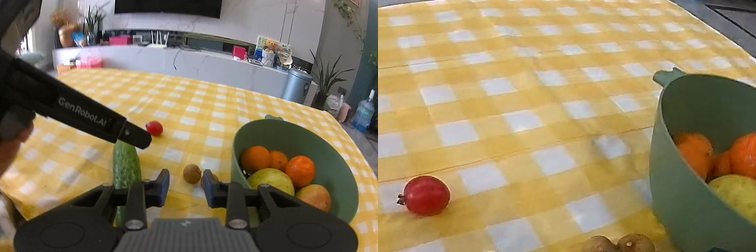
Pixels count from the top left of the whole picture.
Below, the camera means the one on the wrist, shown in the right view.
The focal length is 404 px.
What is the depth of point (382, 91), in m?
0.346
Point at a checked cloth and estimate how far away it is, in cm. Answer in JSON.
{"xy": [439, 75], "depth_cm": 38.4}
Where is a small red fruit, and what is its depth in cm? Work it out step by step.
Position in the image: (426, 195)
Endpoints: (405, 184), (446, 208)
Size in pixels = sqrt((446 - 405)**2 + (208 - 184)**2) = 48 px
Real size ~ 3.1 cm
Depth = focal length * real size / size in pixels = 404 * 3.1 / 48 = 26.1 cm
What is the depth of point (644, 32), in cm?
57.9
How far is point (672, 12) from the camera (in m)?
0.689
